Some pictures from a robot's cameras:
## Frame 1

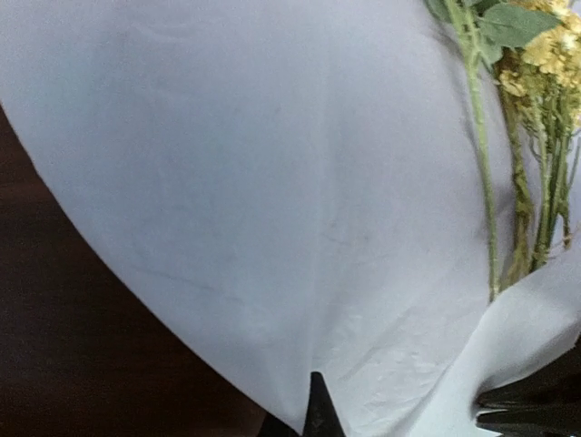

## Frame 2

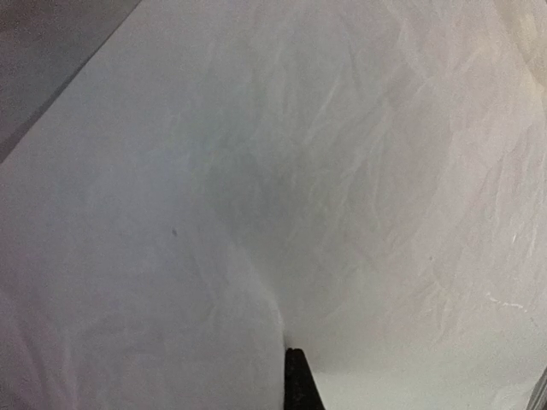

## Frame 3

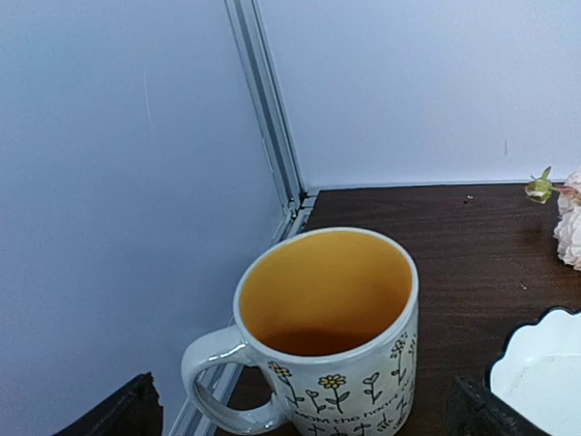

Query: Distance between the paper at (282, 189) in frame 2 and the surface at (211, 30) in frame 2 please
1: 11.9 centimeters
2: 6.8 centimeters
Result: 2
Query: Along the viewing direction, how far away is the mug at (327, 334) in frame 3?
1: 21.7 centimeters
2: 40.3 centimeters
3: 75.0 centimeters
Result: 1
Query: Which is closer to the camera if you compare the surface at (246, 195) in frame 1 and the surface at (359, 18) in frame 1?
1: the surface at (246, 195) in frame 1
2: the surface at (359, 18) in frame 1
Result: 1
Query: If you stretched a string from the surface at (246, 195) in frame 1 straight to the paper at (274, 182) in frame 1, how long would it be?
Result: 1.1 centimeters
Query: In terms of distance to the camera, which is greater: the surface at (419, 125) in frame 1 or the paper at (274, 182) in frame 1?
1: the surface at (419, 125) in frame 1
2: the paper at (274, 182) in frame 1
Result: 1
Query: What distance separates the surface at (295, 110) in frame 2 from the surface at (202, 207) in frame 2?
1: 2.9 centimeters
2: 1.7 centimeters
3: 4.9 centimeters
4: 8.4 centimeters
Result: 3
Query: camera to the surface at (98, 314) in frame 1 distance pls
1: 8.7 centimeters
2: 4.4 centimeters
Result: 1
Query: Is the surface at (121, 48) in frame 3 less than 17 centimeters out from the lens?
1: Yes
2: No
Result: 2
